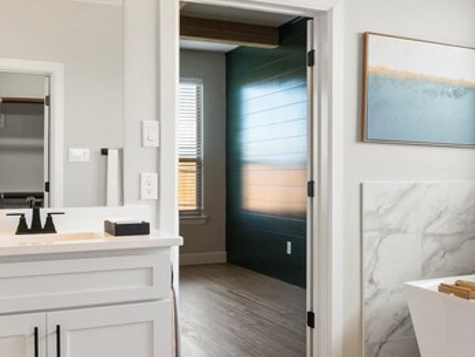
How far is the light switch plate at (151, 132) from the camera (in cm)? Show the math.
Edge pixels: (151, 120), (150, 147)
Real size: about 13.1 cm
Size in the image = sqrt((151 - 150)^2 + (147 - 120)^2) = 27 px
Focal length: about 620 px
Depth = focal length * real size / size in the image = 620 * 13.1 / 27 = 300.8 cm
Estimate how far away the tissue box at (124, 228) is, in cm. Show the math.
Edge pixels: (104, 227), (150, 227)
Real size: about 18.9 cm
Size in the image = 150 - 104 = 46 px
Depth = focal length * real size / size in the image = 620 * 18.9 / 46 = 254.7 cm
